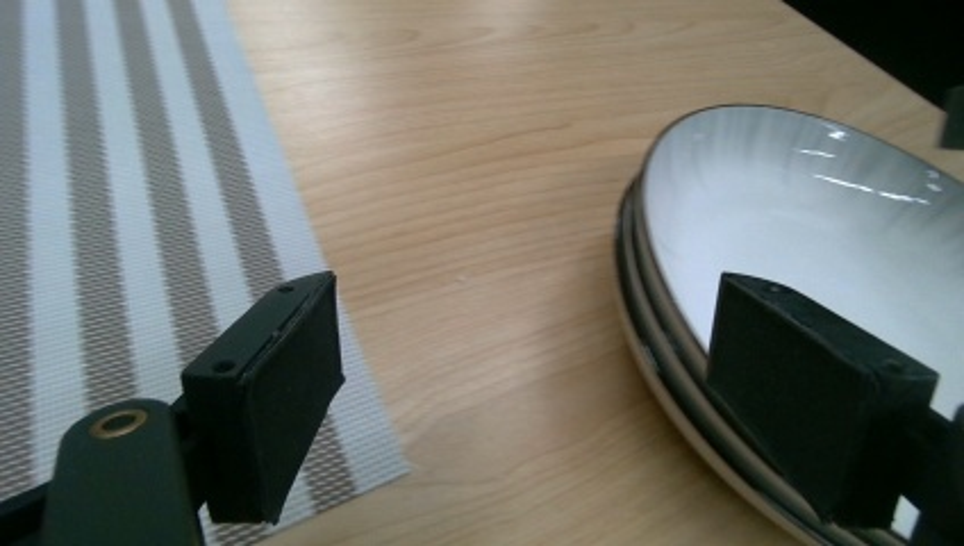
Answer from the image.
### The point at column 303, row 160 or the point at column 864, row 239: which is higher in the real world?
the point at column 864, row 239

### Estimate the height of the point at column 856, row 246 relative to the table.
2.3 cm

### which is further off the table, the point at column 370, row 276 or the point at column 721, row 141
the point at column 721, row 141

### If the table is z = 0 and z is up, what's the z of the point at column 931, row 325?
2.1 cm

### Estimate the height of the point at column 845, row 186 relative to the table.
3.4 cm

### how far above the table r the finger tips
5.4 cm

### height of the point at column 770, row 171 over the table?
3.2 cm

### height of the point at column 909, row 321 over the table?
2.0 cm

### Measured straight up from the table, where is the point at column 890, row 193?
3.8 cm

